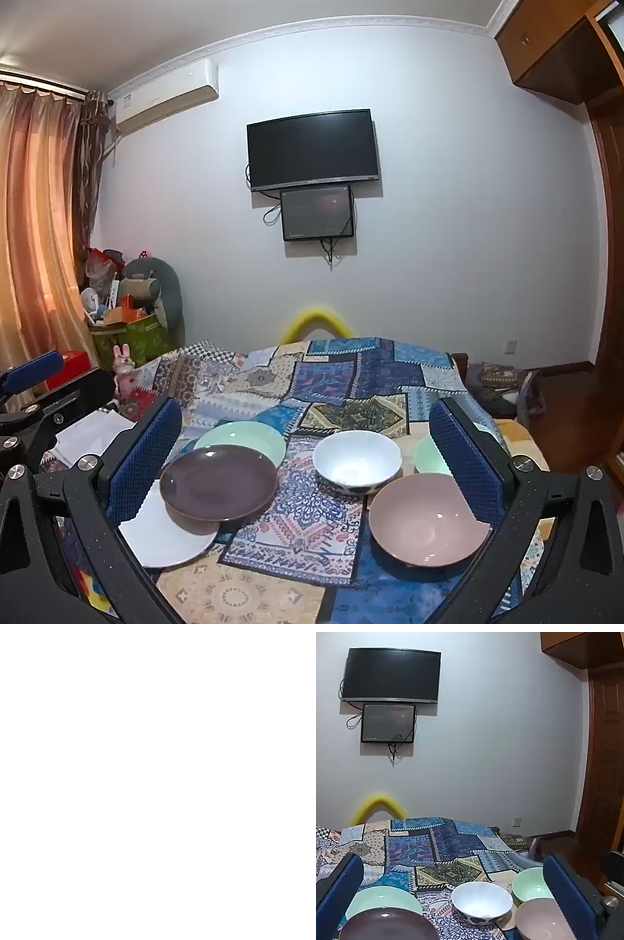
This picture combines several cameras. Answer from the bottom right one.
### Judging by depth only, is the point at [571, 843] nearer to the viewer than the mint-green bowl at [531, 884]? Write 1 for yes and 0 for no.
0

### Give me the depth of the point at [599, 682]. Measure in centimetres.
190.3

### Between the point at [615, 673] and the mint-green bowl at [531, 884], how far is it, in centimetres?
228.0

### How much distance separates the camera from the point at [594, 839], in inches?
79.6

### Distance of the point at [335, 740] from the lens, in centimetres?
137.0

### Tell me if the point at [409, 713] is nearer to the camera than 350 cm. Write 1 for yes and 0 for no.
1

